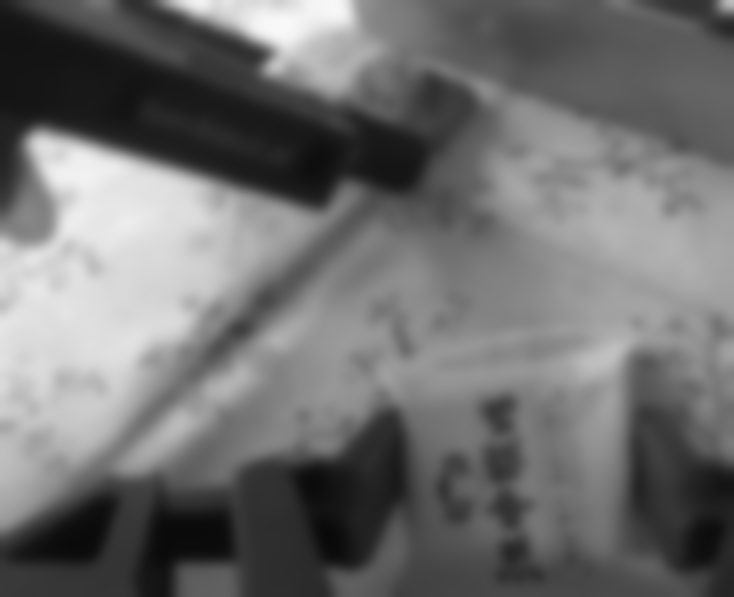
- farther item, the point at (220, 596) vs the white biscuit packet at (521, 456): point at (220, 596)
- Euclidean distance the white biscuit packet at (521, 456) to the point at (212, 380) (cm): 10
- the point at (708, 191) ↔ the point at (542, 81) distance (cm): 7
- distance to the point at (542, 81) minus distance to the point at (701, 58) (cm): 5
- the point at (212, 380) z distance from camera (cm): 20
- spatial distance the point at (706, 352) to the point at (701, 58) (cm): 9
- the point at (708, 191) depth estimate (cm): 21
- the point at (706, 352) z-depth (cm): 17
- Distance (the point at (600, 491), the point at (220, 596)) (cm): 9
